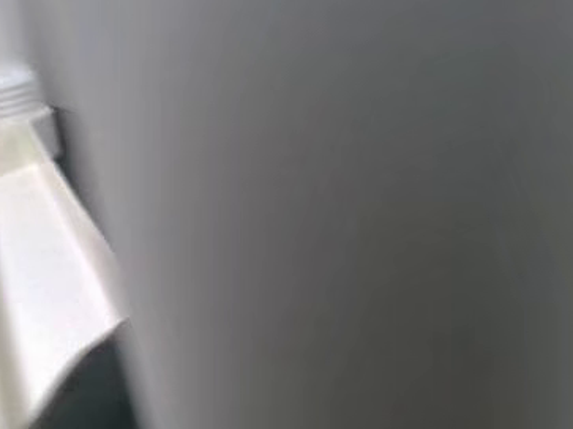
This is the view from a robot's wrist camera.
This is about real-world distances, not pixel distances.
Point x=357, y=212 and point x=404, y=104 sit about 1.0 cm from each other.
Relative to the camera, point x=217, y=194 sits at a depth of 5.6 cm.
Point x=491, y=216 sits 5.3 cm from the camera.
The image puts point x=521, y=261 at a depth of 5.5 cm.
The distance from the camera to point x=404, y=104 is 5.0 cm.
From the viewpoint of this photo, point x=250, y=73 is 5.2 cm away.
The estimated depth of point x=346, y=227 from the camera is 5.4 cm.
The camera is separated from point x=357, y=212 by 5.4 cm.
